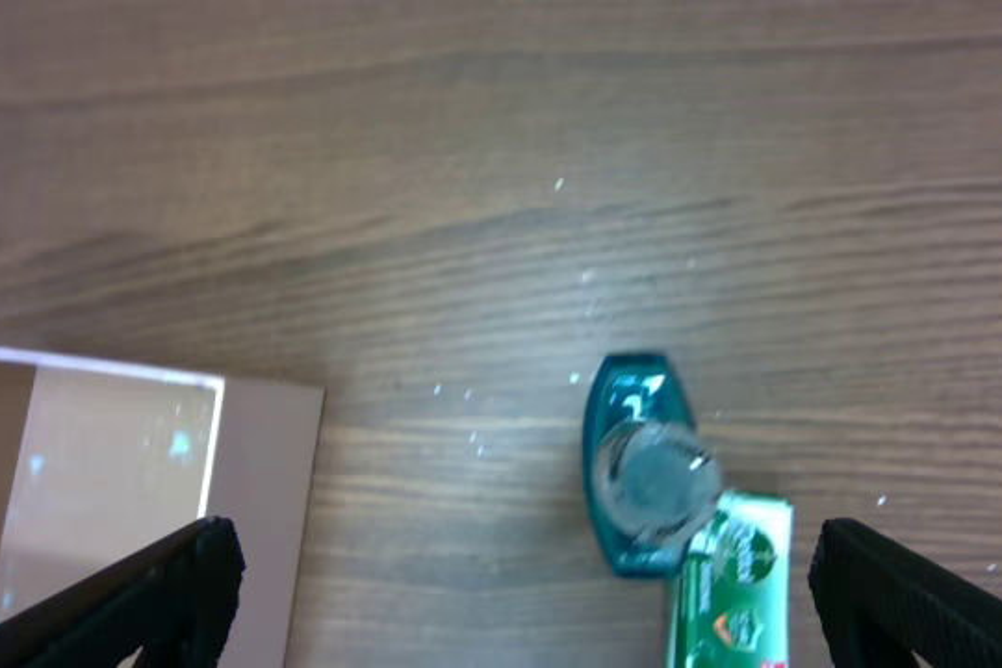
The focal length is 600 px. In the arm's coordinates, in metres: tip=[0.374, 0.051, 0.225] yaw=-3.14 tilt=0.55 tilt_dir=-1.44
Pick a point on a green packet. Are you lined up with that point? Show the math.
Green packet: pixel (728, 592)
Where the gripper would land: (553, 445)
Gap right in the image ≈ 0.083 m
Gap up in the image ≈ -0.066 m
Image right, in the arm's axes = (cos(yaw), sin(yaw)) = (cos(-3.14), sin(-3.14)) = (-1.000, -0.002)
Image up, in the arm's axes = (-sin(yaw), cos(yaw)) = (0.002, -1.000)
Move = gap right · image right + gap up · image up = 0.083 · (-1.000, -0.002) + (-0.066) · (0.002, -1.000) = (-0.083, 0.066) m
Goal = tip + move = (0.374, 0.051) + (-0.083, 0.066) = (0.291, 0.117) m
Length of the move = √((-0.083)² + 0.066²) = 0.106 m
Lined up (within 0.02 m)? 0.106 ≥ 0.02, so no
